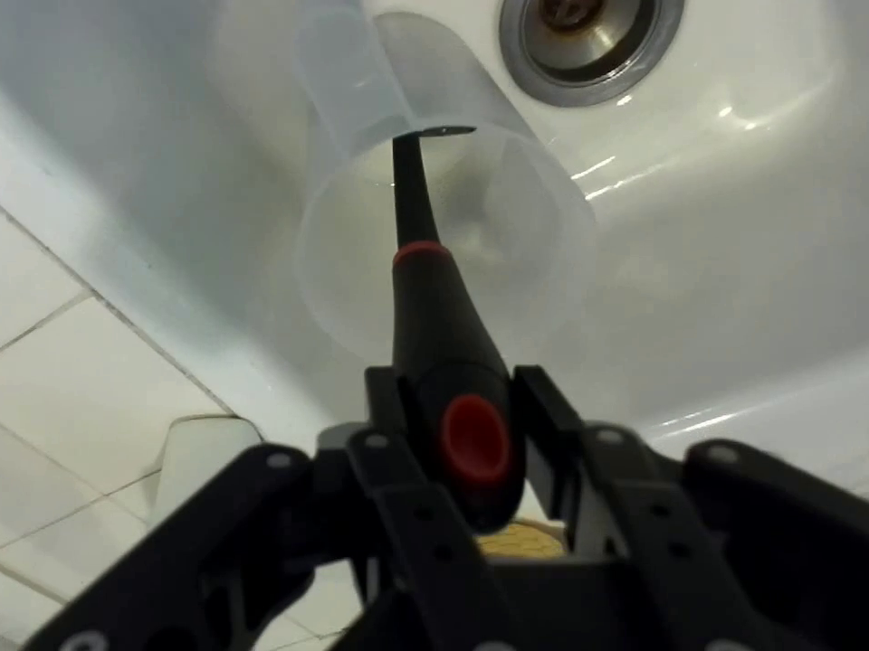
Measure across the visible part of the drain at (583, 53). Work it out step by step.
Real size ≈ 10.0 cm
Endpoints: (502, 53), (663, 53)
Size in the image = 663 - 502 = 161 px
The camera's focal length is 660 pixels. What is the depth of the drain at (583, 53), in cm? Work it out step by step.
Distance = focal length · real size / size in the image = 660 · 10.0 / 161 = 41.0 cm
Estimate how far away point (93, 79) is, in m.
0.315
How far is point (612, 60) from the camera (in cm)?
42.4
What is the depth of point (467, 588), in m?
0.080
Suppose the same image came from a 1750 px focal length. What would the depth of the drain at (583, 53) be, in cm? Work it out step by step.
Distance = focal length · real size / size in the image = 1750 · 10.0 / 161 = 108.7 cm
